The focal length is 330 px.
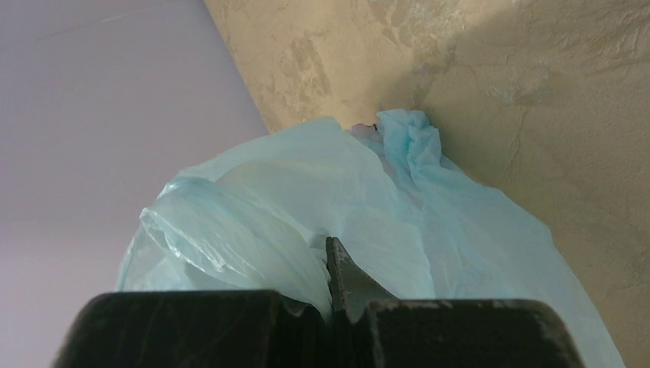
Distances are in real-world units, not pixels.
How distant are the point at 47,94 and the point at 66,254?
32.6 cm

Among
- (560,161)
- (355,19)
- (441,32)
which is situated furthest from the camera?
(355,19)

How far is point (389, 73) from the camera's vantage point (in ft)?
0.993

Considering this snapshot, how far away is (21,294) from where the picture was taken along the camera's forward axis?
25.95 inches

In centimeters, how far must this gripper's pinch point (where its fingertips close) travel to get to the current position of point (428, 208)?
12.5

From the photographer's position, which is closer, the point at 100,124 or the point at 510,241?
the point at 510,241

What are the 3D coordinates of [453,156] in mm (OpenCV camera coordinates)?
(105, -27, 286)

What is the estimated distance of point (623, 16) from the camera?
14.7 cm

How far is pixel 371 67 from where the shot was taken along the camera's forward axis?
322 millimetres

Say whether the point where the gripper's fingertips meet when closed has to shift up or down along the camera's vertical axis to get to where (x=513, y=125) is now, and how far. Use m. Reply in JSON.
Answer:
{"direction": "up", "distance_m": 0.068}

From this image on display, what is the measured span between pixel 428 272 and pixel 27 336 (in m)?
0.848

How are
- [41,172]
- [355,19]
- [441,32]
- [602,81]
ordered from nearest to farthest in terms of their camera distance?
[602,81]
[441,32]
[355,19]
[41,172]

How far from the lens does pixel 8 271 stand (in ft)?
2.128

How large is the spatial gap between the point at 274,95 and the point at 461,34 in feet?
1.440

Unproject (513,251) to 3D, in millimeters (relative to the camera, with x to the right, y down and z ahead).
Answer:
(129, 45, 233)

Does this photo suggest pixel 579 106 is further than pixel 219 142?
No

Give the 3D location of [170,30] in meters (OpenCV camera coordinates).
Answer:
(-0.359, -0.354, 0.737)

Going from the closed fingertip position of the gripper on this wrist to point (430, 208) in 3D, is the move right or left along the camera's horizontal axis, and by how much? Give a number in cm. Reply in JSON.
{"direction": "right", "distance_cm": 7.6}

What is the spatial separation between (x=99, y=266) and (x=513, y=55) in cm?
83.4

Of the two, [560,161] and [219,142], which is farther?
[219,142]

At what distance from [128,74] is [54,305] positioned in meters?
0.507

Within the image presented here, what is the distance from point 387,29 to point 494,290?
218 mm

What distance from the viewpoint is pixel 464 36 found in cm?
21.9

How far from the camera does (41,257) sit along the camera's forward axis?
669 mm

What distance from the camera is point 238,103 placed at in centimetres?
80.4

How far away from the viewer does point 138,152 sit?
0.726m

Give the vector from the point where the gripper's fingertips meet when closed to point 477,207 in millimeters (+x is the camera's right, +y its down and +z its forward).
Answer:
(112, -12, 102)
